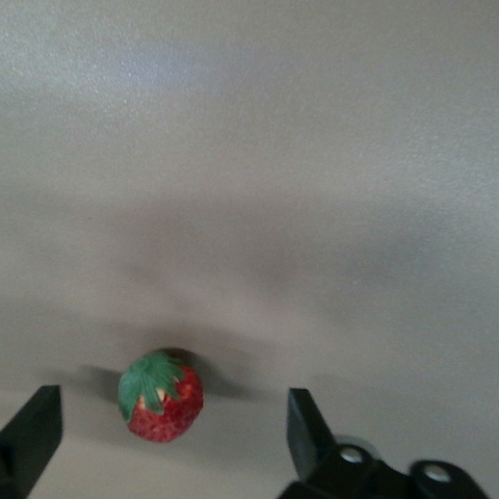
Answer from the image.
I'm trying to aim at the strawberry — tell me the sideways and up/down shift.
0.6cm to the left, 1.2cm up

